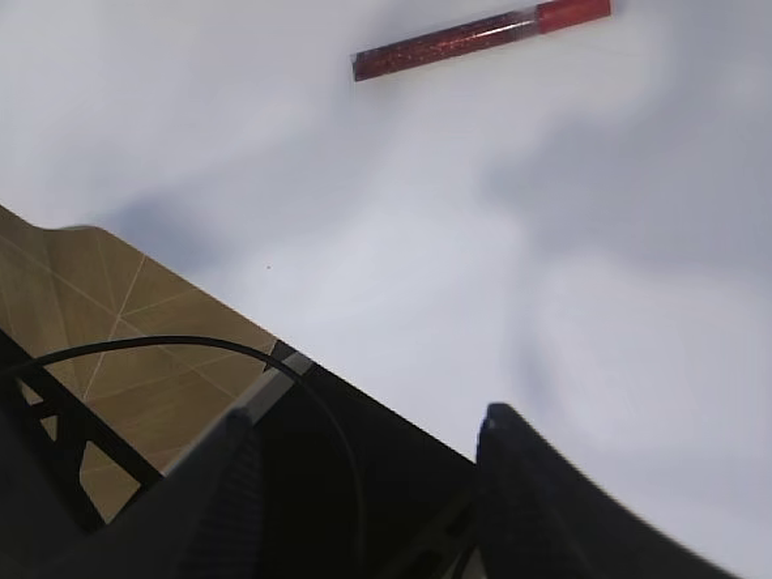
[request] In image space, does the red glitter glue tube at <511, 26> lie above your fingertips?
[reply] yes
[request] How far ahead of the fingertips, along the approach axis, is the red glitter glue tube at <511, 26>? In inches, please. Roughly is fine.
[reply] 10 inches
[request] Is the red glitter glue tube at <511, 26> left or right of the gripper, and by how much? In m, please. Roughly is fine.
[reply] right by 0.08 metres
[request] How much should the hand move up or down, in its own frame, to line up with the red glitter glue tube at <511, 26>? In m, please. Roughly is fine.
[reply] up by 0.06 metres
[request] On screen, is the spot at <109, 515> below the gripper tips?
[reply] yes
